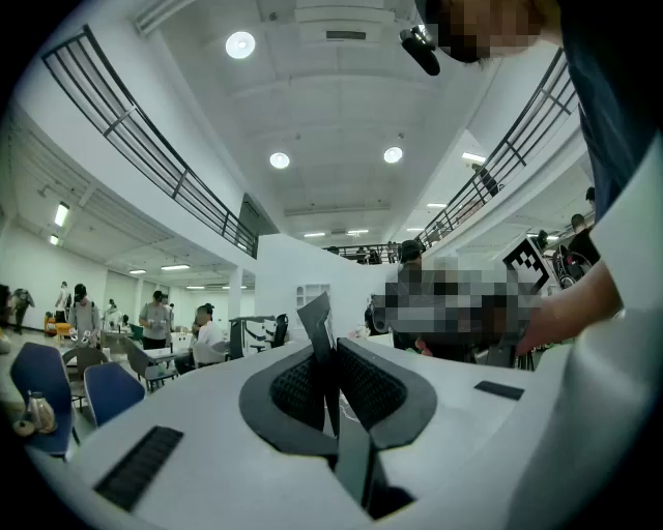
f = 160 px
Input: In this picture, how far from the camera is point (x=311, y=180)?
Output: 6306 mm
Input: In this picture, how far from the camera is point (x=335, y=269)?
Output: 5112 mm
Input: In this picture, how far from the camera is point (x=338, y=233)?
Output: 10032 mm
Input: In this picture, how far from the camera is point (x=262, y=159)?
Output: 5015 mm
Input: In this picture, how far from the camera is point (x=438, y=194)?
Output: 6241 mm
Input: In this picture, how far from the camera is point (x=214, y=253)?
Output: 3093 mm
